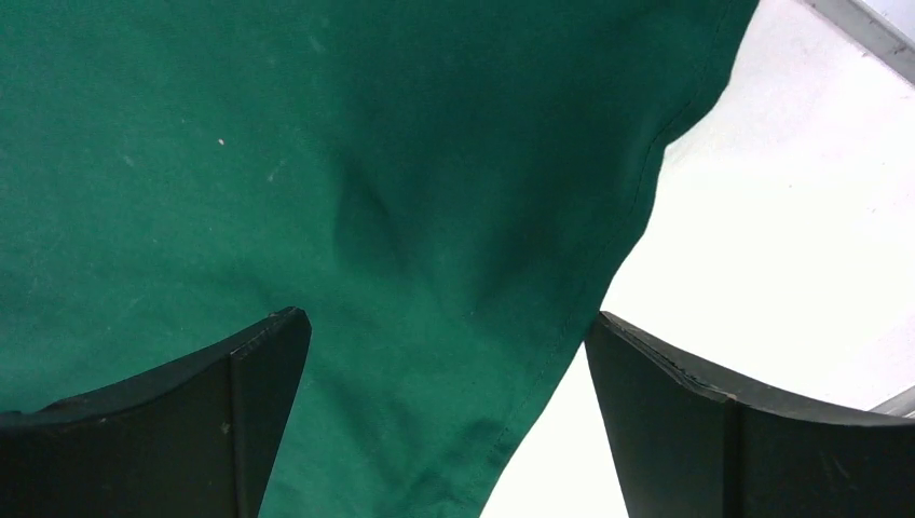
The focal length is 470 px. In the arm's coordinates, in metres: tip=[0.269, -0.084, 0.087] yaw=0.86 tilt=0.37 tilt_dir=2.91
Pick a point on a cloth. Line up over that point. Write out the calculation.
Cloth: pixel (372, 162)
Going straight down, the gripper lands at: (449, 298)
Error right in the image ≈ -0.027 m
Error up in the image ≈ 0.043 m
Image right, in the arm's axes = (cos(yaw), sin(yaw)) = (cos(0.86), sin(0.86)) = (0.652, 0.758)
Image up, in the arm's axes = (-sin(yaw), cos(yaw)) = (-0.758, 0.652)
Move = error right × image right + error up × image up = -0.027 × (0.652, 0.758) + 0.043 × (-0.758, 0.652) = (-0.050, 0.008) m
Target = tip + move = (0.269, -0.084) + (-0.050, 0.008) = (0.219, -0.076) m
Length of the move = √((-0.050)² + 0.008²) = 0.051 m
Lined up before the move (within 0.02 m)? 0.051 ≥ 0.02, so no
